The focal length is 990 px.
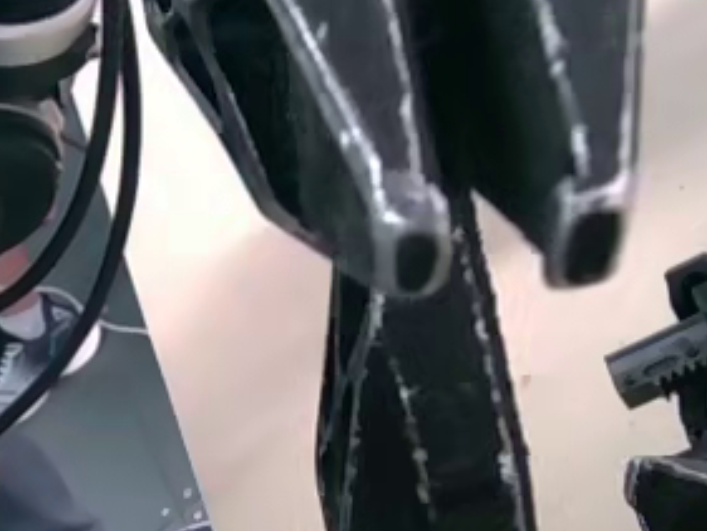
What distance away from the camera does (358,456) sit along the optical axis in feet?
0.250

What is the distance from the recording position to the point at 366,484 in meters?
0.077

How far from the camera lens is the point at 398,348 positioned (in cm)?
6.9

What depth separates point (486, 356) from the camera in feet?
0.238

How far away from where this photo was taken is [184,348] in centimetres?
38.2

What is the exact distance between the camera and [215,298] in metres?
0.388

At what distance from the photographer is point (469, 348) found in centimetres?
7.1
